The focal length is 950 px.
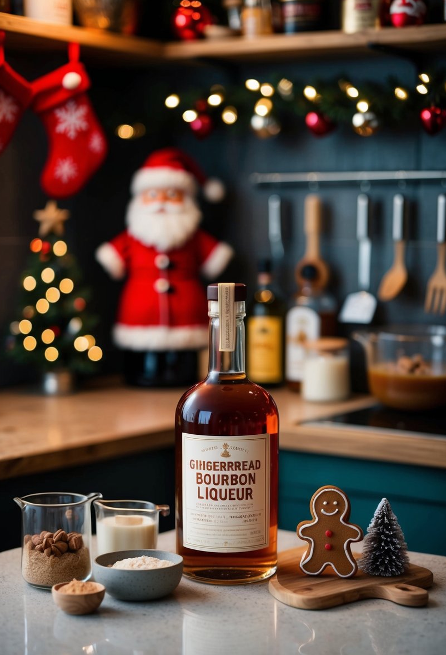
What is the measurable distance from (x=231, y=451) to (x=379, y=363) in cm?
121

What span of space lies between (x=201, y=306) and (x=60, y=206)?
46 centimetres

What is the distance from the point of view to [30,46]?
2188 mm

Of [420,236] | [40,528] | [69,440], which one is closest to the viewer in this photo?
[40,528]

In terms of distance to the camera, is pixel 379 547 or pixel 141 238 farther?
pixel 141 238

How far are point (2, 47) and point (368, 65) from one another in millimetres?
901

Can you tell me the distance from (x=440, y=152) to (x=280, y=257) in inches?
20.2

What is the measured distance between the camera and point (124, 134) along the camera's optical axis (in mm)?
2558

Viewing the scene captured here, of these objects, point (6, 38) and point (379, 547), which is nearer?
point (379, 547)

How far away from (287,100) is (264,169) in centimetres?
24

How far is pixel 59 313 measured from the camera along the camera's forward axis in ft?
7.64

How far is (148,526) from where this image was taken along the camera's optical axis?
3.47ft

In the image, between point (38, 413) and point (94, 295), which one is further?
point (94, 295)

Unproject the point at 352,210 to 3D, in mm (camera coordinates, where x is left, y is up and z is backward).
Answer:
(-332, 300, -2451)

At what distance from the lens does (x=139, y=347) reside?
242cm

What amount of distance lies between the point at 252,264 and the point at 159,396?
1.65ft

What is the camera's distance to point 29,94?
2100mm

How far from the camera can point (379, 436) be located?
190 cm

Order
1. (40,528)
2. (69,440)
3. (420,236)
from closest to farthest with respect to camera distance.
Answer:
(40,528) → (69,440) → (420,236)

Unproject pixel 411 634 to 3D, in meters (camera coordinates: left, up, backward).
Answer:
(-0.18, -0.29, -0.89)

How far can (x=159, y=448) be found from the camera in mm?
2029

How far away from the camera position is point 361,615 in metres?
0.94

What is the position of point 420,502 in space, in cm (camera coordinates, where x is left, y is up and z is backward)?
(-39, -34, -188)
